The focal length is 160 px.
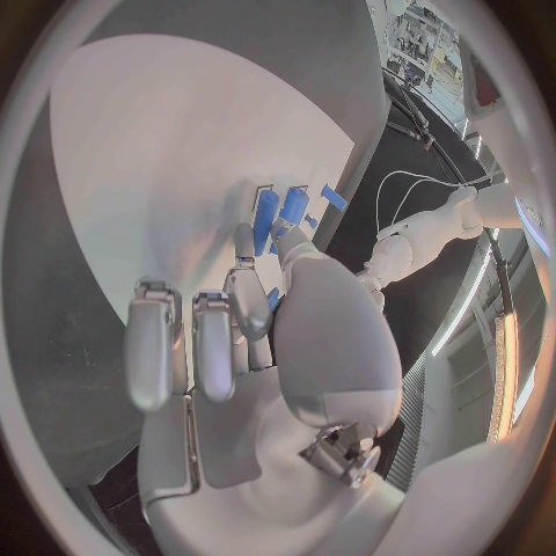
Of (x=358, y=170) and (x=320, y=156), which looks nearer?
(x=320, y=156)

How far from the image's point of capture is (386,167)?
50.9 centimetres

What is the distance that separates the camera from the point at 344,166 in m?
0.277

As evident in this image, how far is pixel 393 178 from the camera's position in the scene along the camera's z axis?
514 millimetres

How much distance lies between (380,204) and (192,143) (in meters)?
0.768

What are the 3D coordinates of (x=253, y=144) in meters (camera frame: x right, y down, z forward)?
(-0.014, -0.076, 0.096)

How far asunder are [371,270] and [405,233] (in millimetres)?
119

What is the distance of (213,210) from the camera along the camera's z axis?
10.4 cm

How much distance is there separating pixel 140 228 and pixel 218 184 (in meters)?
0.054

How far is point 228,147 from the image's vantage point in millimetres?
84

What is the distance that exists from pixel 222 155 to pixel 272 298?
0.916 ft

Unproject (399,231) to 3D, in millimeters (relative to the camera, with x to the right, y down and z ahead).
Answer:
(319, -93, 313)

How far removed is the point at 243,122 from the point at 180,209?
0.194 feet

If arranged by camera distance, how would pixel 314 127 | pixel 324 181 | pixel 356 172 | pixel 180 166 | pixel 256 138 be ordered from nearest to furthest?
pixel 180 166 < pixel 256 138 < pixel 314 127 < pixel 324 181 < pixel 356 172

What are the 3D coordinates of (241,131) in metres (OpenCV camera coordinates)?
(-0.020, -0.075, 0.083)

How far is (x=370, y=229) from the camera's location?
0.654 metres

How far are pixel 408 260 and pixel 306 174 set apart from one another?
31.3cm

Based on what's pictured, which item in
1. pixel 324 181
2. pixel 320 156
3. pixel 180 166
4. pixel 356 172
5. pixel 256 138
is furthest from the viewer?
pixel 356 172

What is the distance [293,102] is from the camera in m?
0.097

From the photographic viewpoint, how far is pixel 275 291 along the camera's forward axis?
0.352 m

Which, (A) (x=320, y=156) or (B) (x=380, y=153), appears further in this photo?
(B) (x=380, y=153)

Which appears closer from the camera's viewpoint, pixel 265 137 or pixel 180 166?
pixel 180 166

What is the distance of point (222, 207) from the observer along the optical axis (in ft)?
0.361
